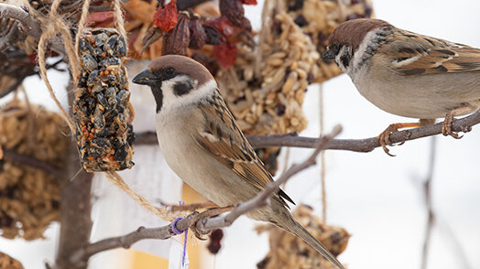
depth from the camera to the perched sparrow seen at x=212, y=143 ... 20.5 in.
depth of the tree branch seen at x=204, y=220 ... 18.7 in.
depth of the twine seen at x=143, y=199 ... 19.7 in.
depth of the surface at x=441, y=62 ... 21.0 in.
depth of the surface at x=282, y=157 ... 24.6 in.
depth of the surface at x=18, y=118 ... 24.6 in.
